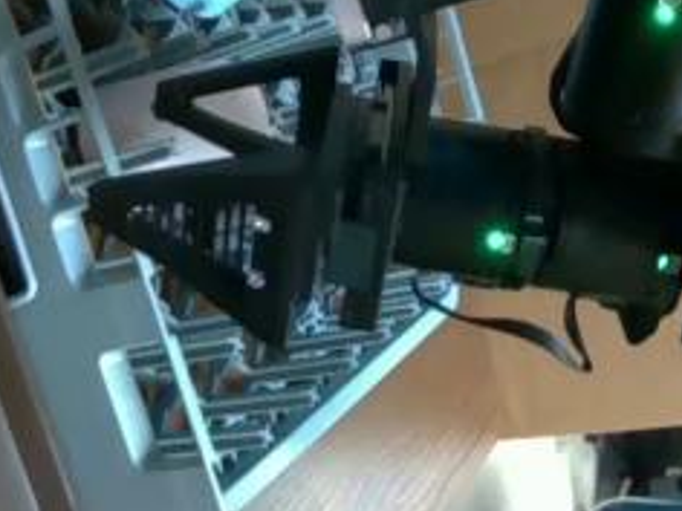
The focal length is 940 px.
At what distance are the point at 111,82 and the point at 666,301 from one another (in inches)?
13.46

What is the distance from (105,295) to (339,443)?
34.1 centimetres

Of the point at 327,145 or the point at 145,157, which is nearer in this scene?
the point at 327,145

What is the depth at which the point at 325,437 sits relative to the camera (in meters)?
0.726

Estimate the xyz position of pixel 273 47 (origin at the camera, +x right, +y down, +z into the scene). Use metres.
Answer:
(-0.052, -0.157, 0.709)

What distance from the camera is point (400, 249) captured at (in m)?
0.337

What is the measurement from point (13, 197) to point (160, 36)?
0.652 ft

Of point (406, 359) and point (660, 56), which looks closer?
point (660, 56)

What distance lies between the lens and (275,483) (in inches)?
25.98

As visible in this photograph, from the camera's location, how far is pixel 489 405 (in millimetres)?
1022

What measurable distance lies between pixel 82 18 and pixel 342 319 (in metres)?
0.323

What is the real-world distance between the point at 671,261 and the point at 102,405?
0.915 feet

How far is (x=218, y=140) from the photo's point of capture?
38.9 cm

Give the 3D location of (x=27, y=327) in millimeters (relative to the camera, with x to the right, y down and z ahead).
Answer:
(-156, 36, 467)

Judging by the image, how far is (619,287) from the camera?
339 mm

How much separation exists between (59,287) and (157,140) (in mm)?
94

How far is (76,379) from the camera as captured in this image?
0.465 m

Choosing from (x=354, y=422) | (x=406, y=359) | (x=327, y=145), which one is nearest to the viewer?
(x=327, y=145)

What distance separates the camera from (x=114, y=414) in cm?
46.2

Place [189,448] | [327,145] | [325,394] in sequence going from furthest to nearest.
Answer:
[325,394]
[189,448]
[327,145]

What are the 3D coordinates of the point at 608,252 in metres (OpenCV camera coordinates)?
(0.094, -0.001, 0.331)

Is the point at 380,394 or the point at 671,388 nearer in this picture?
the point at 380,394

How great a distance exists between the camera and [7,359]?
0.466m
